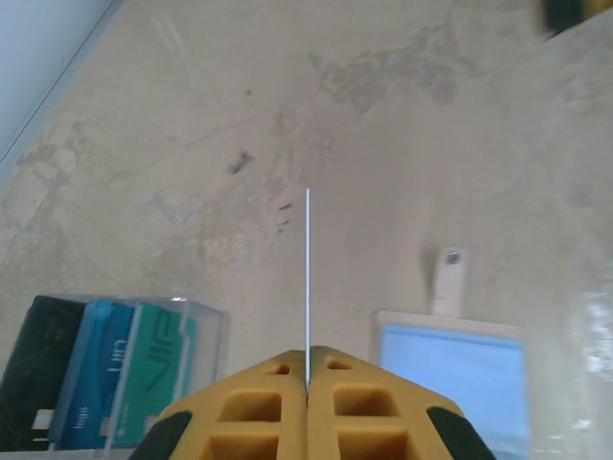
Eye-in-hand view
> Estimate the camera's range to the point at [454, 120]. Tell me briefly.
About 0.370 m.
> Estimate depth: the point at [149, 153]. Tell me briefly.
Close to 0.405 m.
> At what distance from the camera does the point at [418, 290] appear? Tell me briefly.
Roughly 0.296 m.
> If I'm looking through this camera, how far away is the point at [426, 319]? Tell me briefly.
About 0.283 m from the camera.
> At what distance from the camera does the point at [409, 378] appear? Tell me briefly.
Around 0.264 m.
